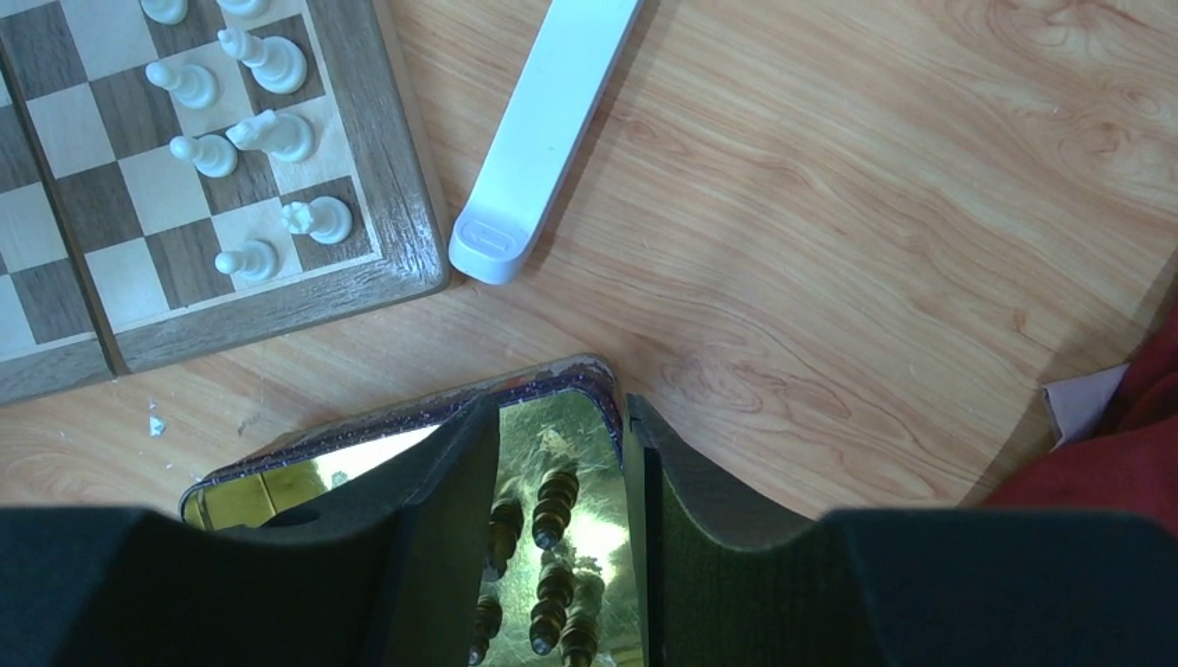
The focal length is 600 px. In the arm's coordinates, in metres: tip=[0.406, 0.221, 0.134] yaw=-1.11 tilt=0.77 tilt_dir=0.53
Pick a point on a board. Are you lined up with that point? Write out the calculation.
Board: at (153, 216)
Where the gripper would land if lowered vertically: (582, 362)
Gap right in the image ≈ -0.172 m
Gap up in the image ≈ 0.056 m
Image right, in the arm's axes = (cos(yaw), sin(yaw)) = (cos(-1.11), sin(-1.11)) = (0.445, -0.896)
Image up, in the arm's axes = (-sin(yaw), cos(yaw)) = (0.896, 0.445)
Move = gap right * image right + gap up * image up = -0.172 * (0.445, -0.896) + 0.056 * (0.896, 0.445) = (-0.026, 0.179) m
Goal = tip + move = (0.406, 0.221) + (-0.026, 0.179) = (0.380, 0.400) m
Distance to move = sqrt((-0.026)^2 + 0.179^2) = 0.181 m
Lined up (within 0.02 m)? 0.181 >= 0.02, so no
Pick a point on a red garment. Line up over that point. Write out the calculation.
Red garment: at (1114, 471)
Where the gripper would land if lowered vertically: (582, 362)
Gap right in the image ≈ 0.189 m
Gap up in the image ≈ -0.035 m
Image right, in the arm's axes = (cos(yaw), sin(yaw)) = (cos(-1.11), sin(-1.11)) = (0.445, -0.896)
Image up, in the arm's axes = (-sin(yaw), cos(yaw)) = (0.896, 0.445)
Move = gap right * image right + gap up * image up = 0.189 * (0.445, -0.896) + (-0.035) * (0.896, 0.445) = (0.053, -0.185) m
Goal = tip + move = (0.406, 0.221) + (0.053, -0.185) = (0.459, 0.036) m
Distance to move = sqrt(0.053^2 + (-0.185)^2) = 0.192 m
Already lined up (within 0.02 m)? 0.192 >= 0.02, so no
